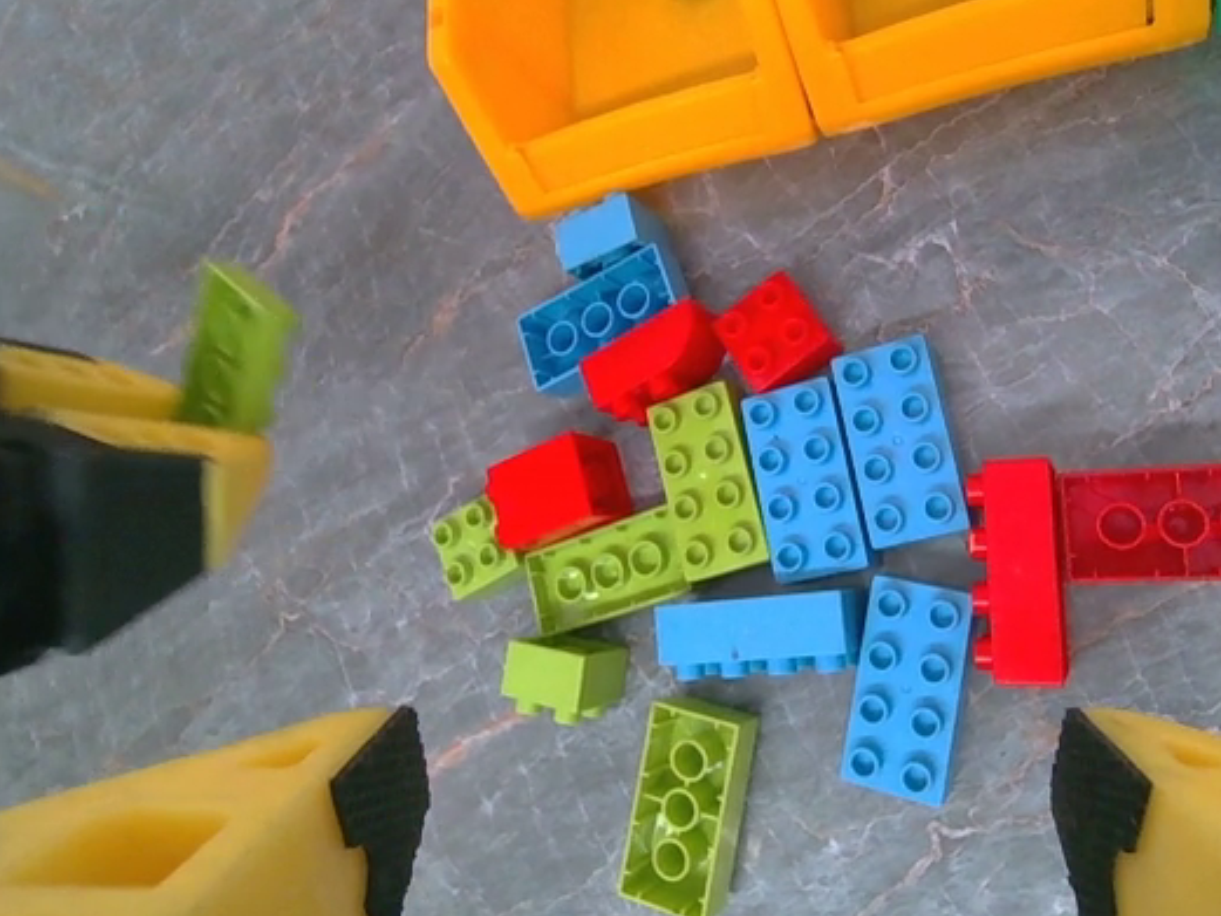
Q1. Would turning the camera to the left make the light blue brick located at <915, 657> drift toward the edge of the frame?
(A) no (B) yes
A1. (B) yes

Q2. Going to the lime brick located at <701, 746> after the light blue brick located at <915, 657>, would the gripper head right or left?
(A) left (B) right
A2. (A) left

